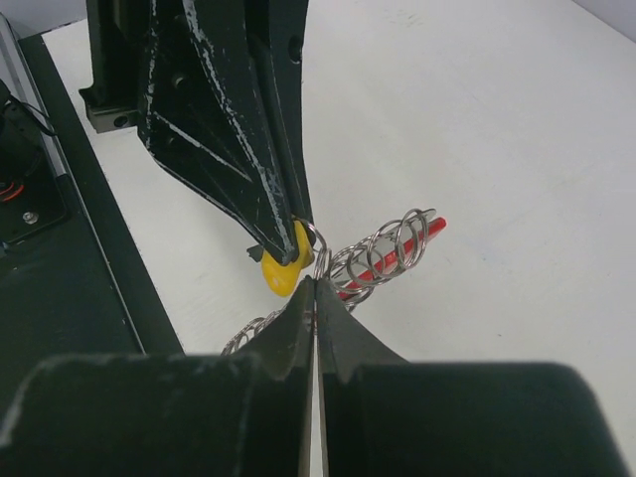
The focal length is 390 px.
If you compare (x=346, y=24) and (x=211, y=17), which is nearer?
(x=211, y=17)

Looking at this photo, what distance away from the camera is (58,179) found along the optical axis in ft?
1.452

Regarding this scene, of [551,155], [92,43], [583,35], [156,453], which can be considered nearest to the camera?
[156,453]

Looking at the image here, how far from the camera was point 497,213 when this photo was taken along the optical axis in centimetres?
41.8

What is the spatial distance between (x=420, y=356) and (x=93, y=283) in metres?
0.329

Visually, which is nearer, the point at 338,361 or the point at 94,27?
the point at 338,361

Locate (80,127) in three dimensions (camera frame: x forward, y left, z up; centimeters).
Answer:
(48.6, 30.1, 14.7)

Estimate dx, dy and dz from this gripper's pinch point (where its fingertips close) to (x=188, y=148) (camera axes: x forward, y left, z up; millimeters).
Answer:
(20, 56, 59)

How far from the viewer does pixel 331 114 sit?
1.590 ft

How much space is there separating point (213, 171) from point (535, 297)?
0.341 meters

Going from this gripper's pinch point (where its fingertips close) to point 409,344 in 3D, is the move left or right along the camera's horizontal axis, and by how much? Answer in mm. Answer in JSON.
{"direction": "right", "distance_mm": 86}

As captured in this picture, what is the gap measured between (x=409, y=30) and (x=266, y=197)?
518 millimetres

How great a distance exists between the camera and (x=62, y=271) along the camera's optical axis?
394 mm

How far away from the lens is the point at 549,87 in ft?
1.629

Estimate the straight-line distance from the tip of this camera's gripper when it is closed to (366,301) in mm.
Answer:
236

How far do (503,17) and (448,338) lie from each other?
0.487 meters

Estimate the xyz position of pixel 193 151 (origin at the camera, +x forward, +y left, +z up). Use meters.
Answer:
(0.168, 0.055, 0.040)

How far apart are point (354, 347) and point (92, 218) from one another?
434mm

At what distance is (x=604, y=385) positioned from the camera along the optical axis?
0.339 metres

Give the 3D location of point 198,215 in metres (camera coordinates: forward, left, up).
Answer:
(0.425, 0.133, 0.031)

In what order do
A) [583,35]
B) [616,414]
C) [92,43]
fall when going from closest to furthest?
1. [92,43]
2. [616,414]
3. [583,35]

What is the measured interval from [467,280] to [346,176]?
173 mm

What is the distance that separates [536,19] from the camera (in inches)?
21.90

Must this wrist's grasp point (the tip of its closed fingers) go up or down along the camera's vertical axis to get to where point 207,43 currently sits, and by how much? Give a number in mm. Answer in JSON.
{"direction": "up", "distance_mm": 80}

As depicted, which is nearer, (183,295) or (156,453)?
(156,453)

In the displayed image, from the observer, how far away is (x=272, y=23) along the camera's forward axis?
0.435 feet

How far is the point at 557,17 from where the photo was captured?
55.6 centimetres
